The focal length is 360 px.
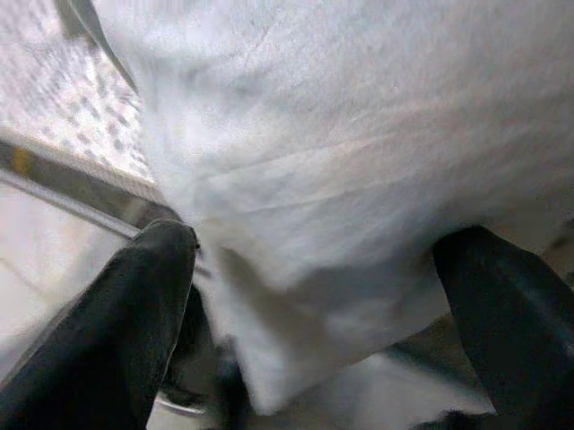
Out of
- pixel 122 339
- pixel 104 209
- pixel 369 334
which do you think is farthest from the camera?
pixel 104 209

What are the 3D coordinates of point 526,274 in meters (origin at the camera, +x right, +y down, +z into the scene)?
(0.044, 0.011, 0.067)

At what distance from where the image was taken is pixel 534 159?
7.0 centimetres

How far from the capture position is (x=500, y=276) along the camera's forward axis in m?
0.070

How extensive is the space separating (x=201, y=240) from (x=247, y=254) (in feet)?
0.046

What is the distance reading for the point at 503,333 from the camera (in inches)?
2.77

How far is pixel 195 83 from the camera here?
8.6 centimetres

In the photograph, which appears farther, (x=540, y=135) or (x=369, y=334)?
(x=369, y=334)

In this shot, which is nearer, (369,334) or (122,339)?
(122,339)

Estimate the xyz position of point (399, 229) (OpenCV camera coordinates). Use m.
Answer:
(0.024, 0.004, 0.078)

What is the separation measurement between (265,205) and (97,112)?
0.262 meters

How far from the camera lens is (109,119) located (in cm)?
28.2

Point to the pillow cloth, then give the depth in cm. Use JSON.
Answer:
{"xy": [323, 206], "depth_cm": 7.8}

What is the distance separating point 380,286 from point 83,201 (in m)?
0.266

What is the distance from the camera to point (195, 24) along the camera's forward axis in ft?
0.264

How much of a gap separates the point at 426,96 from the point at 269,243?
52 millimetres

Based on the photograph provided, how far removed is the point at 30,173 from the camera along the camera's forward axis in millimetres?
312

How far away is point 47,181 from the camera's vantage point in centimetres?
30.3
